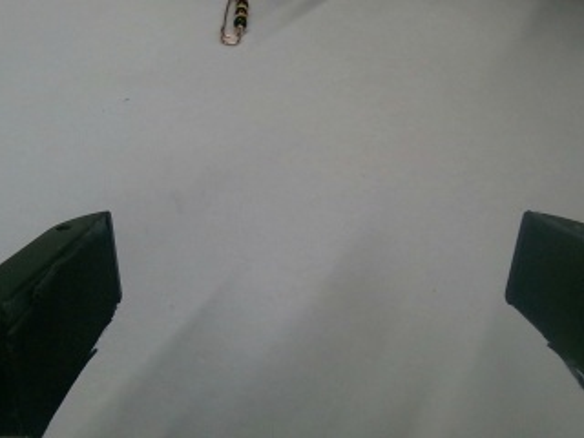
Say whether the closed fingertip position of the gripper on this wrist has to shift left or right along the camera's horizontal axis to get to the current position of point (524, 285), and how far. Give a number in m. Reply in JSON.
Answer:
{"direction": "right", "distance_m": 0.046}

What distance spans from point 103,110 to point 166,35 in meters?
0.07

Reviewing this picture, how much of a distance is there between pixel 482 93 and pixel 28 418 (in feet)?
0.76

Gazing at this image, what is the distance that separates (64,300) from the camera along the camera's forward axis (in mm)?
68

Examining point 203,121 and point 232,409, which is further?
point 203,121

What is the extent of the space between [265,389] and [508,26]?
27.0 cm

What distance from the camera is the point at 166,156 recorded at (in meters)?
0.17

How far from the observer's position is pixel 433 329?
136 mm

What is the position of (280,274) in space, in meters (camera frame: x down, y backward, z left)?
(0.020, -0.141, 0.004)

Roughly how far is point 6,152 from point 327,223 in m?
0.14

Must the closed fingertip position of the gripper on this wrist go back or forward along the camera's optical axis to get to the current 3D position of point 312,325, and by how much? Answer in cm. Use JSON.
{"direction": "forward", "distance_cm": 2.0}

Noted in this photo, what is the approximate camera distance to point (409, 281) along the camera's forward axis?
145mm

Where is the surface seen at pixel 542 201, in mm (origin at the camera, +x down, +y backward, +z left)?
(-7, -175, -107)

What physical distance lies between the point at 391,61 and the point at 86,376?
209mm

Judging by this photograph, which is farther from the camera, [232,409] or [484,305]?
[484,305]

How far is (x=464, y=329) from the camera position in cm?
13.7

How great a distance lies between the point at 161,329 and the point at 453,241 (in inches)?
4.43

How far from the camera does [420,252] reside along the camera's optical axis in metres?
0.15

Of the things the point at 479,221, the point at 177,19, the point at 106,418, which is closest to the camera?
the point at 106,418

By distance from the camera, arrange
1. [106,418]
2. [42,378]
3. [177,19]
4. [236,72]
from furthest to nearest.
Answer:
[177,19], [236,72], [106,418], [42,378]

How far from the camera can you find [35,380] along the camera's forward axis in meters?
0.06

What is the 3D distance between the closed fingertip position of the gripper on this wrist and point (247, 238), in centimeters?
4.1

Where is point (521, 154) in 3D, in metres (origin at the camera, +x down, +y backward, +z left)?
(-0.030, -0.191, -0.107)

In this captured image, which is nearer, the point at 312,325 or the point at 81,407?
the point at 81,407

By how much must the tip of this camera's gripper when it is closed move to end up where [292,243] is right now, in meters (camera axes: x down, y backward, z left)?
(0.007, -0.036, 0.003)

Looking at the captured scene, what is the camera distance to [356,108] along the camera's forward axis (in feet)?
0.64

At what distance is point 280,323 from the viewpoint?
13.0 cm
